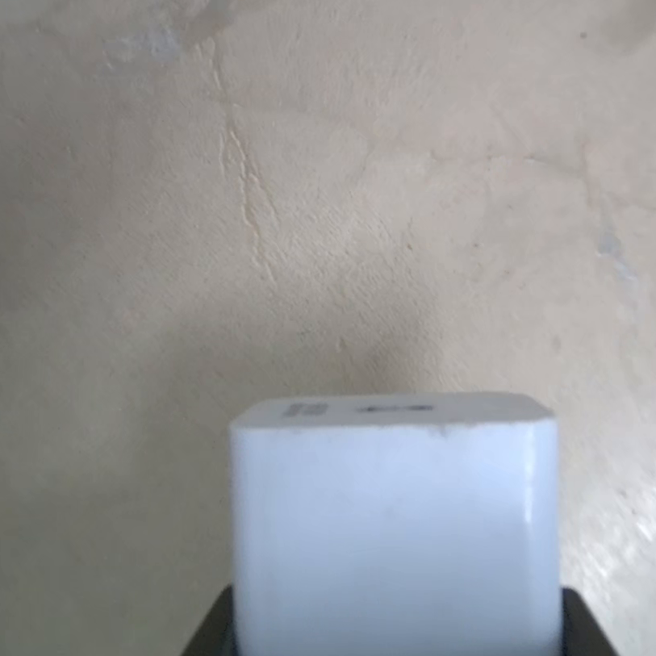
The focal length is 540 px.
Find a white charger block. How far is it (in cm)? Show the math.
Location: (396, 546)
Edge pixels: (234, 599), (560, 591)
Size in pixels = sqrt((560 - 234)^2 + (599 - 591)^2) = 326 px
Actual size: about 4.4 cm
Distance from the camera = focal length * actual size / size in pixels = 540 * 4.4 / 326 = 7.3 cm
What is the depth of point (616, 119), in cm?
14.2
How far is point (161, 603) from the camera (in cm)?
13.1
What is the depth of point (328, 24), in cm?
14.2
